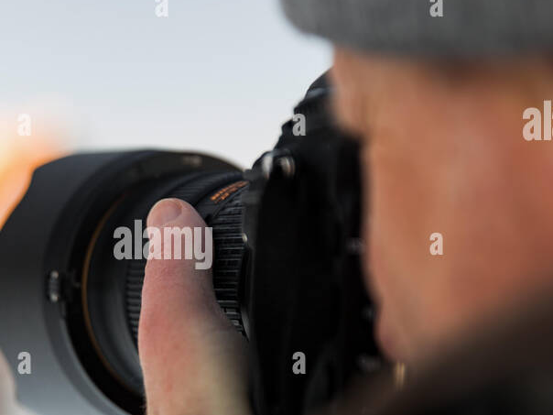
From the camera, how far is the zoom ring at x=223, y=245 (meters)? About 0.57 m
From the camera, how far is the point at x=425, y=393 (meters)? About 0.33 m
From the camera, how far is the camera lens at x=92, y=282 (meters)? About 0.65 m
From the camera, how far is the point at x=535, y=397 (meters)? About 0.32 m
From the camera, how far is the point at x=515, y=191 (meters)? About 0.36 m
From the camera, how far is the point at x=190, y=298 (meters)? About 0.56 m
